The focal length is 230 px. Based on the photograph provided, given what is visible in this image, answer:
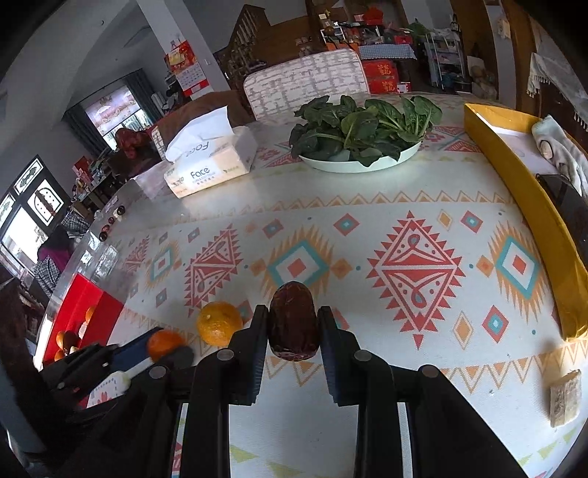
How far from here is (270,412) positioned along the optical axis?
11.5cm

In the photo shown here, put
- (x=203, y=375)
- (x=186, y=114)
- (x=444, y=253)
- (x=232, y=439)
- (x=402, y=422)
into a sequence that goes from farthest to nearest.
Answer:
1. (x=186, y=114)
2. (x=444, y=253)
3. (x=232, y=439)
4. (x=402, y=422)
5. (x=203, y=375)

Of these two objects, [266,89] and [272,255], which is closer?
[272,255]

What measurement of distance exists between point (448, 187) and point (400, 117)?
0.300 ft

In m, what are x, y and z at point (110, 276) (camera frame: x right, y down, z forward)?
(-0.311, 0.039, 0.298)

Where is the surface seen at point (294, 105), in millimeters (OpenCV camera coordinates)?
(14, -498, 638)

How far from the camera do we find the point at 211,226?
0.26 meters

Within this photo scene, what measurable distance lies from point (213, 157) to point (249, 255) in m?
0.17

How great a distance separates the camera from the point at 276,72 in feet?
1.86

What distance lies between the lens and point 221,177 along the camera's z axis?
306mm

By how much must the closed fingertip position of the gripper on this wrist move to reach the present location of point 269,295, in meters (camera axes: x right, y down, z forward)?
(-0.017, -0.005, 0.041)

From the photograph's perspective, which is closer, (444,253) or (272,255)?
(444,253)

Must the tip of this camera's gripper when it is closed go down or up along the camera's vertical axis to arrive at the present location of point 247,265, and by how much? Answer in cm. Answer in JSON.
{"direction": "up", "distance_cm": 2.6}

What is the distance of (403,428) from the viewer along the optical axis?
0.08 meters

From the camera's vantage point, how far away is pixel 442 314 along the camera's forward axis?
0.12 m

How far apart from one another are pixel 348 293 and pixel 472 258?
99 mm

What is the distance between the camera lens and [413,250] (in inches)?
5.89

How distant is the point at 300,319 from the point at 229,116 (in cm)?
82.7

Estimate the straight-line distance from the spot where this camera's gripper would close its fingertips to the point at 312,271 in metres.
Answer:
0.05

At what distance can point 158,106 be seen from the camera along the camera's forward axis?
4.49m

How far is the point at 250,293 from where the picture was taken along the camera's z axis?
0.582 ft

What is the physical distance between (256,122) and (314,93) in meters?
0.28

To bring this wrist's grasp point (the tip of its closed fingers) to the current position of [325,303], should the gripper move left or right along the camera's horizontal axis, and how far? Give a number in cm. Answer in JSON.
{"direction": "right", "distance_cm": 2.3}

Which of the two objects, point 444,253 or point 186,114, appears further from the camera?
point 186,114

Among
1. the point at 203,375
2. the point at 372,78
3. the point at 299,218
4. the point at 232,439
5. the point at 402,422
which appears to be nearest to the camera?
the point at 203,375

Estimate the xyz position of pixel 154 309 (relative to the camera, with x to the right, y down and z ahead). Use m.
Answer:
(-0.146, 0.060, 0.207)

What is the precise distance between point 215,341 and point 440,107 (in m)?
0.48
